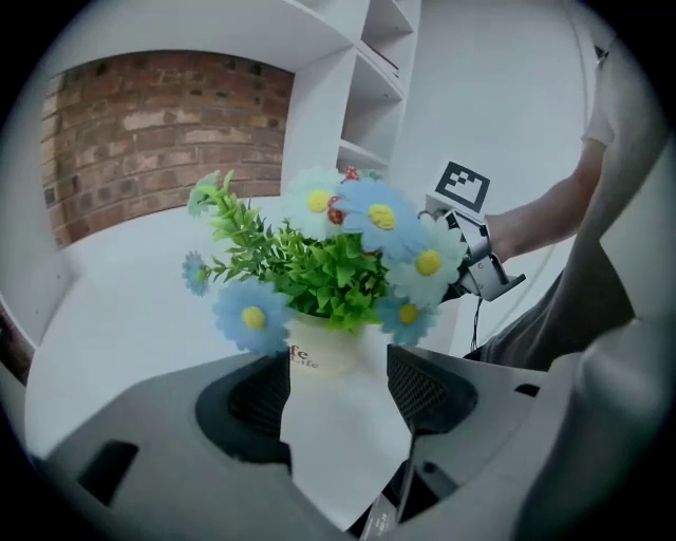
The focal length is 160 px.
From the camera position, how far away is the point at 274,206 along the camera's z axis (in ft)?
1.669

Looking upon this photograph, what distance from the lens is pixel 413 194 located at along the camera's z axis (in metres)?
0.488

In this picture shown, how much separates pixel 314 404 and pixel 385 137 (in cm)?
71.2

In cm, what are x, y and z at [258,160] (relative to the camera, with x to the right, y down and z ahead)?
(-28.0, -37.7, 45.3)

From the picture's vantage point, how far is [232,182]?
0.431m

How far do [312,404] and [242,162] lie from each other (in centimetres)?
63.7

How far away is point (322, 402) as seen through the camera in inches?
5.10

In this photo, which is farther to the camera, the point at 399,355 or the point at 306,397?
the point at 306,397

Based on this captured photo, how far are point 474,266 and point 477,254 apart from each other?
1.3 centimetres

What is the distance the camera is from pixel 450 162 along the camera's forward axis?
0.457 ft

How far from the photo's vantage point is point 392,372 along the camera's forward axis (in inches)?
3.27

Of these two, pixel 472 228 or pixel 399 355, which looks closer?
pixel 399 355

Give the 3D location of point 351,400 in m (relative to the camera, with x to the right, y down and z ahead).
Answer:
(0.012, 0.134, 0.135)

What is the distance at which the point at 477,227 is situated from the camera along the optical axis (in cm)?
12.5

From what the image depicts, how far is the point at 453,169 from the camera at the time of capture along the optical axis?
13.7cm

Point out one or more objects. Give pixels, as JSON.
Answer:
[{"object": "flower pot", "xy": [320, 350]}, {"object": "artificial flowers", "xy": [338, 263]}]

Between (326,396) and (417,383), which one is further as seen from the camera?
(326,396)

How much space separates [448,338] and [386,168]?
0.557 metres
